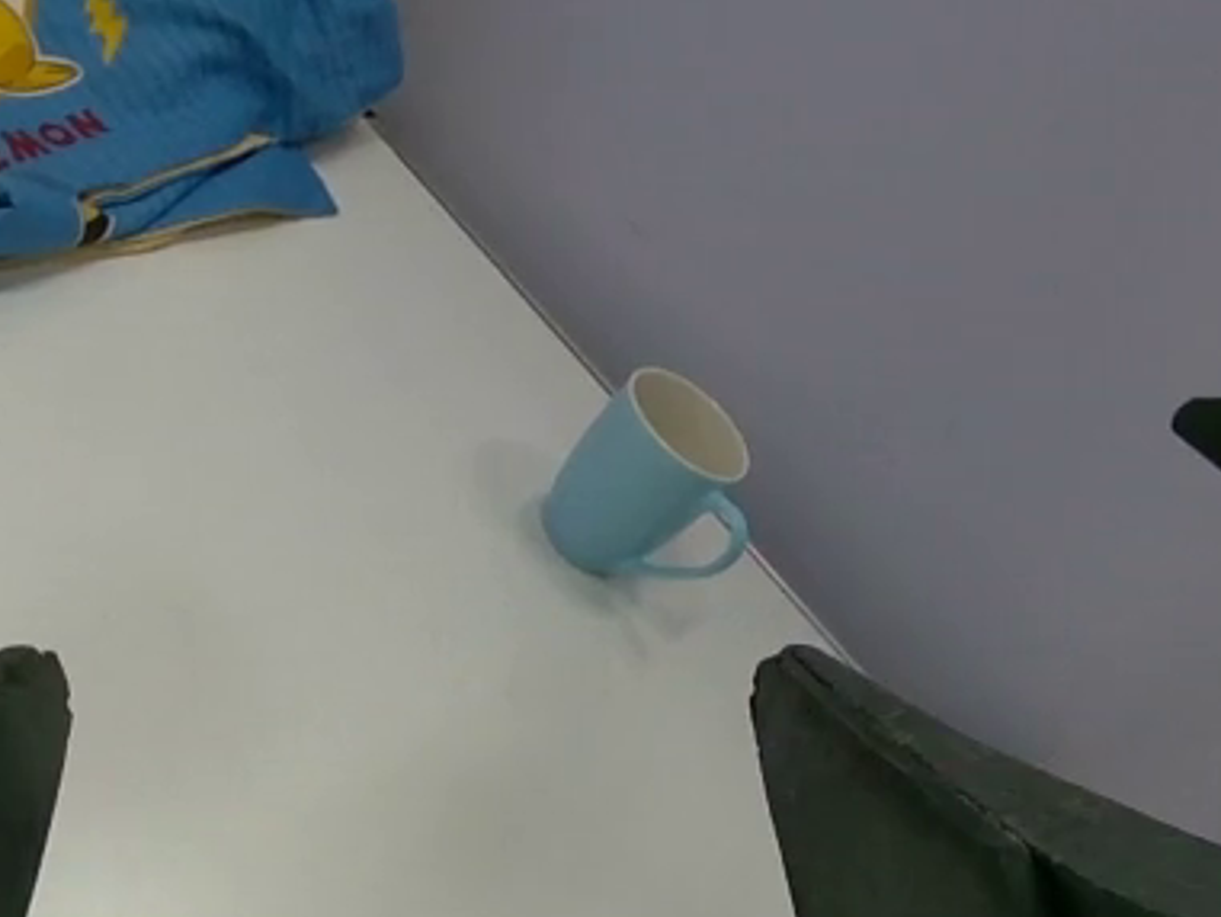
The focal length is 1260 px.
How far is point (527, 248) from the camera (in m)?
0.955
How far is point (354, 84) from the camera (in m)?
0.838
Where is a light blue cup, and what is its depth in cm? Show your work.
Pixel: (658, 463)
Opposite edges: (559, 472), (745, 472)
Size in pixels = 745 − 559 = 186 px
Physical size ≈ 10.2 cm
Distance from the camera = focal length × physical size ÷ size in pixels = 1260 × 10.2 ÷ 186 = 69.1 cm
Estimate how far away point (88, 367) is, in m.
0.606
